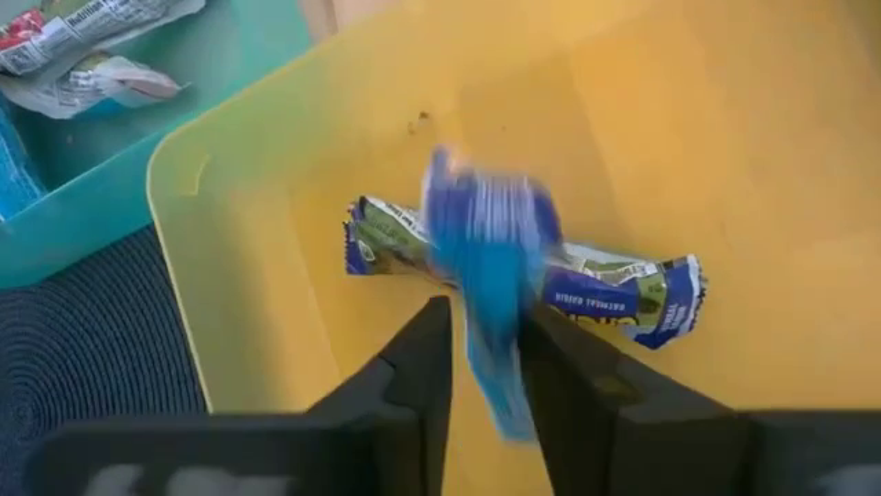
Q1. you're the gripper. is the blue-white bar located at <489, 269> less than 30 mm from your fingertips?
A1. yes

